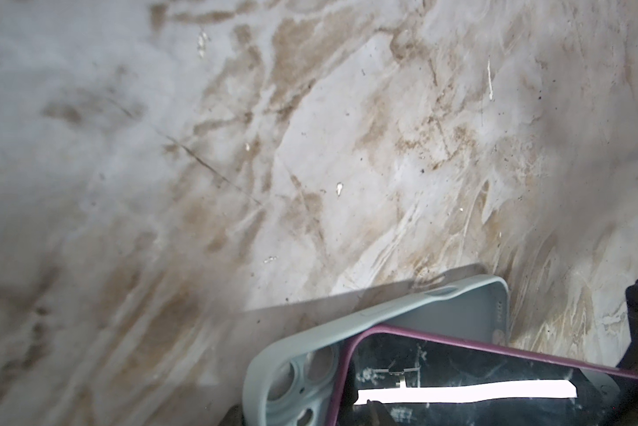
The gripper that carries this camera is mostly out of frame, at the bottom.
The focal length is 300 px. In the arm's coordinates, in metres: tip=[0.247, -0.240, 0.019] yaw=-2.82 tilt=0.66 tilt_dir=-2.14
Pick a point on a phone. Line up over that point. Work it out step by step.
Phone: at (503, 415)
Where the gripper would land: (296, 416)
Gap right in the picture ~ 0.080 m
Gap up in the picture ~ -0.011 m
Picture right, in the arm's axes = (cos(yaw), sin(yaw)) = (cos(-2.82), sin(-2.82)) = (-0.949, -0.316)
Picture up, in the arm's axes = (-sin(yaw), cos(yaw)) = (0.316, -0.949)
Move = gap right * picture right + gap up * picture up = 0.080 * (-0.949, -0.316) + (-0.011) * (0.316, -0.949) = (-0.079, -0.015) m
New position = tip + move = (0.247, -0.240) + (-0.079, -0.015) = (0.168, -0.255) m
Distance to move = sqrt((-0.079)**2 + (-0.015)**2) = 0.080 m
Lined up before moving (within 0.02 m)? 0.080 >= 0.02, so no
